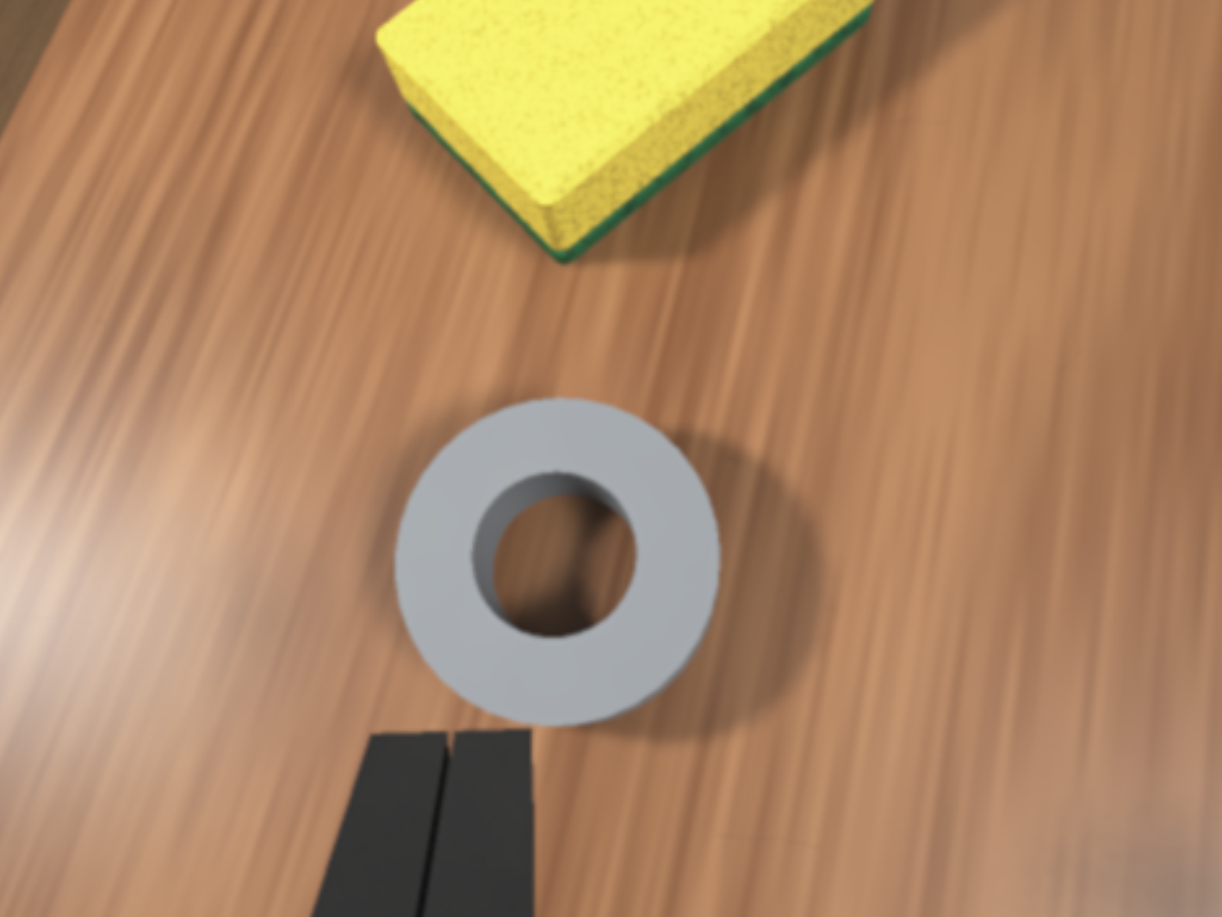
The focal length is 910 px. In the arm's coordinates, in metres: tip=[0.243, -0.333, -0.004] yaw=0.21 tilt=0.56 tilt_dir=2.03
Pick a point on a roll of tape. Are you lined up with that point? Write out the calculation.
Roll of tape: at (476, 523)
Spot straight below the gripper: (560, 756)
Gap right in the image ≈ -0.013 m
Gap up in the image ≈ 0.045 m
Image right, in the arm's axes = (cos(yaw), sin(yaw)) = (cos(0.21), sin(0.21)) = (0.978, 0.208)
Image up, in the arm's axes = (-sin(yaw), cos(yaw)) = (-0.208, 0.978)
Move = gap right × image right + gap up × image up = -0.013 × (0.978, 0.208) + 0.045 × (-0.208, 0.978) = (-0.022, 0.041) m
New position = tip + move = (0.243, -0.333) + (-0.022, 0.041) = (0.221, -0.292) m
Length of the move = √((-0.022)² + 0.041²) = 0.047 m
Lined up (within 0.02 m)? 0.047 ≥ 0.02, so no
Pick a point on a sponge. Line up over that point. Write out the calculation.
Sponge: at (636, 21)
Spot straight below the gripper: (560, 756)
Gap right in the image ≈ 0.026 m
Gap up in the image ≈ 0.151 m
Image right, in the arm's axes = (cos(yaw), sin(yaw)) = (cos(0.21), sin(0.21)) = (0.978, 0.208)
Image up, in the arm's axes = (-sin(yaw), cos(yaw)) = (-0.208, 0.978)
Move = gap right × image right + gap up × image up = 0.026 × (0.978, 0.208) + 0.151 × (-0.208, 0.978) = (-0.006, 0.153) m
New position = tip + move = (0.243, -0.333) + (-0.006, 0.153) = (0.237, -0.180) m
Length of the move = √((-0.006)² + 0.153²) = 0.153 m
Lined up already (within 0.02 m)? 0.153 ≥ 0.02, so no
